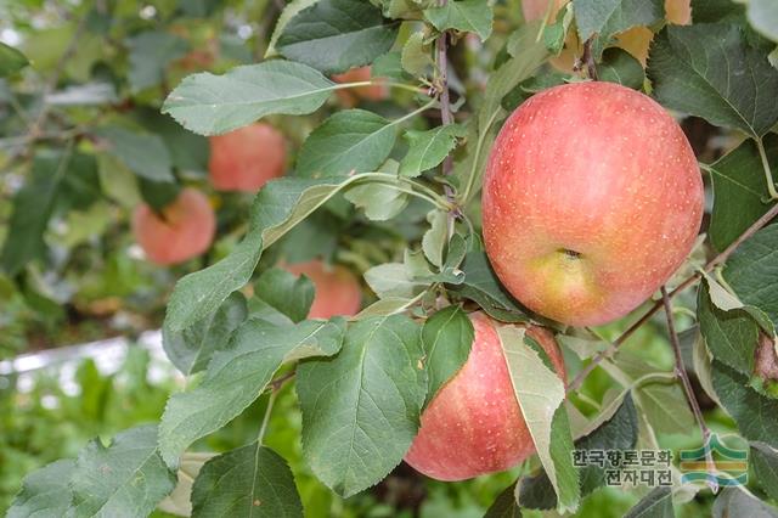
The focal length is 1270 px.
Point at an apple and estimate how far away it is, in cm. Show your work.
Position in the image: (588, 201)
Opposite edges: (564, 322), (615, 84)
Size in the image = √((615 − 564)² + (322 − 84)²) = 243 px
Real size ≈ 8.9 cm
Depth = focal length × real size ÷ size in the image = 1270 × 8.9 ÷ 243 = 46.5 cm
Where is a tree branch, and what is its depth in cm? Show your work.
Position in the image: (687, 383)
Opposite edges: (660, 288), (716, 490)
Size in the image = √((716 − 660)² + (490 − 288)²) = 210 px
Real size ≈ 8.7 cm
Depth = focal length × real size ÷ size in the image = 1270 × 8.7 ÷ 210 = 52.6 cm
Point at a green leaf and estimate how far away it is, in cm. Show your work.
Position in the image: (543, 411)
Opposite edges: (512, 326), (573, 508)
Size in the image = √((573 − 512)² + (508 − 326)²) = 192 px
Real size ≈ 7.3 cm
Depth = focal length × real size ÷ size in the image = 1270 × 7.3 ÷ 192 = 48.3 cm
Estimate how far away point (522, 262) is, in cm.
47.9
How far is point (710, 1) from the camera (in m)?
0.490
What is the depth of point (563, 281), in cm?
47.8
